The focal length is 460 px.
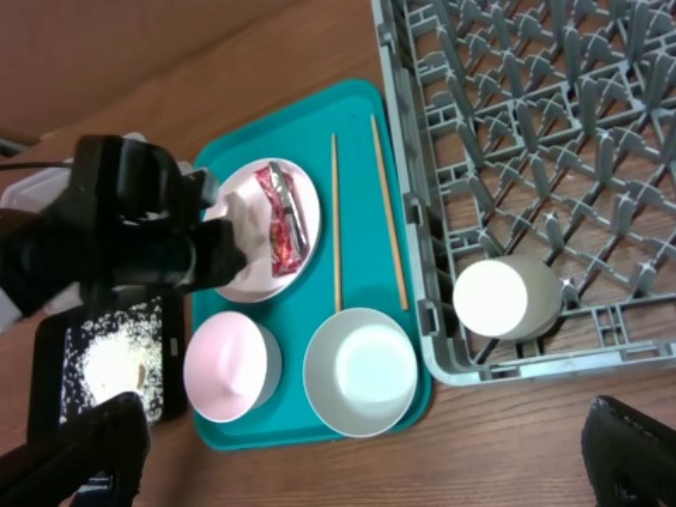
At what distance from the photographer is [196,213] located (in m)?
0.463

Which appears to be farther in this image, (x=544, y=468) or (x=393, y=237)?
(x=393, y=237)

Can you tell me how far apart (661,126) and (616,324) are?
182 millimetres

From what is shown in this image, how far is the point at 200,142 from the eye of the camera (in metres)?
0.702

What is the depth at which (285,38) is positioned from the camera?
0.667 metres

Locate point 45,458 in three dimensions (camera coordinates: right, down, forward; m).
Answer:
(-0.043, 0.030, 0.069)

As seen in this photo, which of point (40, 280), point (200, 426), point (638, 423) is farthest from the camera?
point (200, 426)

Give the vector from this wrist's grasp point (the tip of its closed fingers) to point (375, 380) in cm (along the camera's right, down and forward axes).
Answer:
(3.4, 9.7, 37.6)

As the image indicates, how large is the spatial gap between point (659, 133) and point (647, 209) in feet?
0.222

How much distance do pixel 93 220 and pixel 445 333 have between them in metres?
0.303

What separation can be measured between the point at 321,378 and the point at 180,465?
0.801ft

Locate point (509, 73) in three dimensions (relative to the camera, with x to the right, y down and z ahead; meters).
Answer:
(0.169, -0.177, 0.438)

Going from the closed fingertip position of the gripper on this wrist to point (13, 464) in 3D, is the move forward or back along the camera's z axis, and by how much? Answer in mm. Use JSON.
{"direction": "back", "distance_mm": 28}

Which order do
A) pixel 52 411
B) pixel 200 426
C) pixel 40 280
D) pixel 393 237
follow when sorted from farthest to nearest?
pixel 52 411 → pixel 200 426 → pixel 393 237 → pixel 40 280

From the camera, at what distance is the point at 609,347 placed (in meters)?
0.372

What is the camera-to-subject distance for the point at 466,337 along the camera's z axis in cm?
43.3

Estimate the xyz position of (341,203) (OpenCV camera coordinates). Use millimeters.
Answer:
(5, -60, 547)

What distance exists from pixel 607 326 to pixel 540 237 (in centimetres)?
9.8

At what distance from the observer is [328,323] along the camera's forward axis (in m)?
0.471

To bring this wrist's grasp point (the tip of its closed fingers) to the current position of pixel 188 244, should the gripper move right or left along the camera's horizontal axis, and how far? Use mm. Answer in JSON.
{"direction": "left", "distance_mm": 145}

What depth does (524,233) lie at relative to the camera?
1.410 ft

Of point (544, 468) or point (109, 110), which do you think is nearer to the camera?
point (544, 468)

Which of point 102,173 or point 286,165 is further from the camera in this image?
point 286,165

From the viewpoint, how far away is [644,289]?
0.356 m

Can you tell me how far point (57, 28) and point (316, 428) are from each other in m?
0.687

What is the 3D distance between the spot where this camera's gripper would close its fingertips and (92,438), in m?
0.049

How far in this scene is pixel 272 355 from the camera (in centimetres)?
50.9
